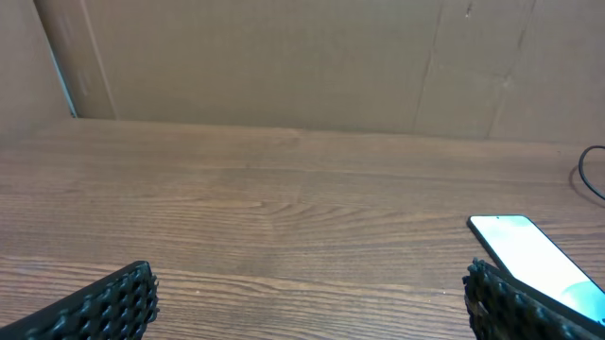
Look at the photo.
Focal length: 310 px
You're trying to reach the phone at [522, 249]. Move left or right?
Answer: That's right.
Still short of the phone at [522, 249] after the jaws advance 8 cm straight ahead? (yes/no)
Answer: yes
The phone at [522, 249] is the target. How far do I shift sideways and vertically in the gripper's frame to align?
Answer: You'd move 23.7 cm right and 14.9 cm down.
